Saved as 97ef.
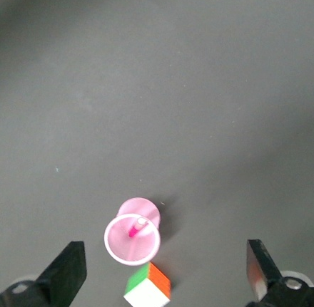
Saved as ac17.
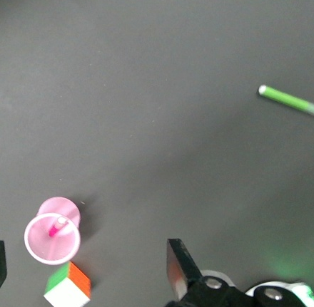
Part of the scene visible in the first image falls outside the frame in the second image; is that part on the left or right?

left

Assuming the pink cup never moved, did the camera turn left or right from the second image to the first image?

left

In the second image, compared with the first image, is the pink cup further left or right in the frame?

left

